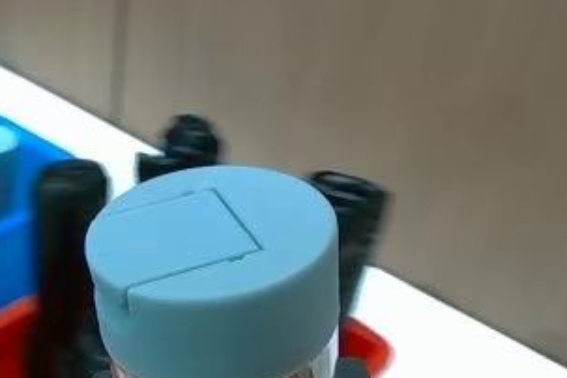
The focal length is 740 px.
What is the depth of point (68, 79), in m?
0.789
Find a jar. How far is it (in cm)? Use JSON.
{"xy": [210, 259], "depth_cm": 12.3}
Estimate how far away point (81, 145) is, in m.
0.726
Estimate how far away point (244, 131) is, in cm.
65.6
